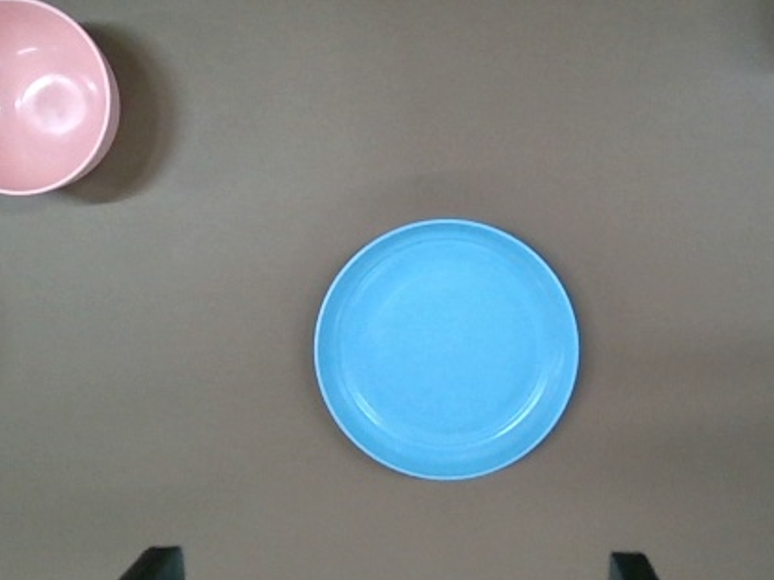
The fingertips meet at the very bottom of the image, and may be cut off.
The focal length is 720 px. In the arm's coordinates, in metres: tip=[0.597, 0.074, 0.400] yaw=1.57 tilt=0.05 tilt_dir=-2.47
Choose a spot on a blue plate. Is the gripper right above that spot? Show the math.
Blue plate: pixel (449, 333)
Spot straight below the gripper: (448, 345)
Offset right in the picture ≈ 0.001 m
Offset up in the picture ≈ 0.010 m
Picture right, in the arm's axes = (cos(yaw), sin(yaw)) = (cos(1.57), sin(1.57)) = (0.001, 1.000)
Picture up, in the arm's axes = (-sin(yaw), cos(yaw)) = (-1.000, 0.001)
Move = offset right × picture right + offset up × picture up = 0.001 × (0.001, 1.000) + 0.010 × (-1.000, 0.001) = (-0.010, 0.001) m
New position = tip + move = (0.597, 0.074) + (-0.010, 0.001) = (0.587, 0.075) m
Length of the move = √((-0.010)² + 0.001²) = 0.010 m
Lined up (within 0.02 m)? 0.010 < 0.02, so yes
